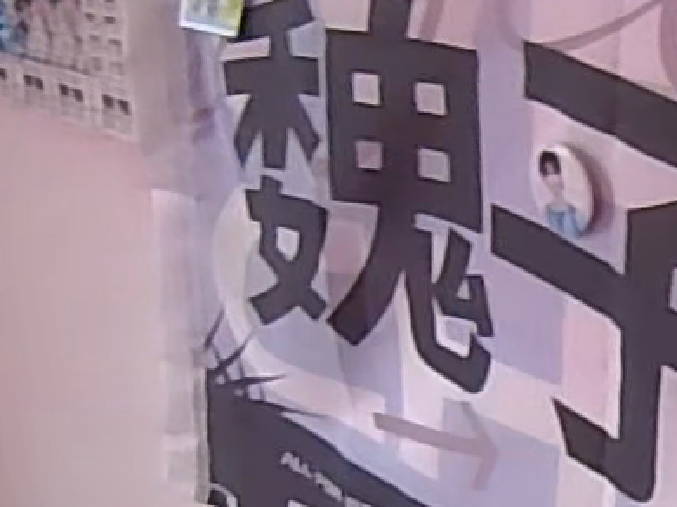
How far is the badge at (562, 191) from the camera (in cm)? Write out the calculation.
Edge pixels: (558, 144), (574, 239)
Physical size: about 5.7 cm
Apparent size = sqrt((574 - 558)^2 + (239 - 144)^2) = 96 px
Focal length: about 1130 px
Depth = focal length * physical size / apparent size = 1130 * 5.7 / 96 = 67.1 cm
